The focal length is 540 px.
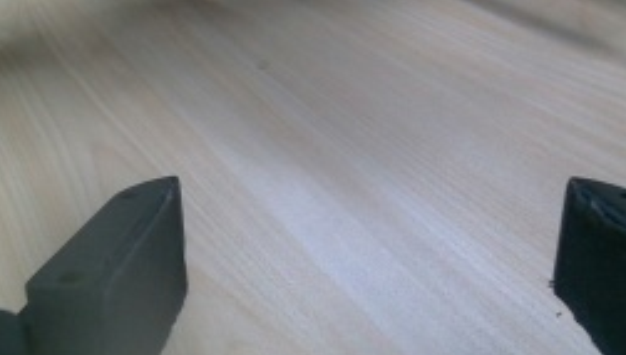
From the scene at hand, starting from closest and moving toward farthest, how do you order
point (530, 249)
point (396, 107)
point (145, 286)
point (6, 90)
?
1. point (145, 286)
2. point (530, 249)
3. point (396, 107)
4. point (6, 90)

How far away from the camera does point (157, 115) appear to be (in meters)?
0.239

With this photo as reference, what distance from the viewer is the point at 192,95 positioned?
0.790 feet

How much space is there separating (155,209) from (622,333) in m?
0.076

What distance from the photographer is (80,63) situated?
28.3 centimetres

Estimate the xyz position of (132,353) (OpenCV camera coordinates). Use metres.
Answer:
(-0.026, 0.025, 0.077)

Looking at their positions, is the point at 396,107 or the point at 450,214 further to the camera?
the point at 396,107

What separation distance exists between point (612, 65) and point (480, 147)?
56 mm

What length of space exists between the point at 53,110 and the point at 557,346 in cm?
24.0

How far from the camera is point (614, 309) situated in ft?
0.275

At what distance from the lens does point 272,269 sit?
17.6 cm

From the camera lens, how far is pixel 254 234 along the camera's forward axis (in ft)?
0.610

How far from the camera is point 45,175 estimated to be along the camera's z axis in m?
0.236

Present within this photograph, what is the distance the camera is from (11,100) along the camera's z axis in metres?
0.280

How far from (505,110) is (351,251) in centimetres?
7.4

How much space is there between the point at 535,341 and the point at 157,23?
23.7 centimetres

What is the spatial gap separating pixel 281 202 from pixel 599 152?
0.344 feet

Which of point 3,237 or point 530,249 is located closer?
point 530,249

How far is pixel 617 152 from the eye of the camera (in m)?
0.165

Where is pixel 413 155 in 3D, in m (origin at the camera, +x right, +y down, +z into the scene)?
(0.035, -0.008, 0.187)

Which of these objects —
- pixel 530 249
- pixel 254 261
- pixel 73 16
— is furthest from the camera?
pixel 73 16

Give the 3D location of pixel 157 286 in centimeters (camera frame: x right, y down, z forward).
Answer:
(-2.5, 1.7, 8.7)

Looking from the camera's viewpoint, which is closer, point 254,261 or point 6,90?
point 254,261
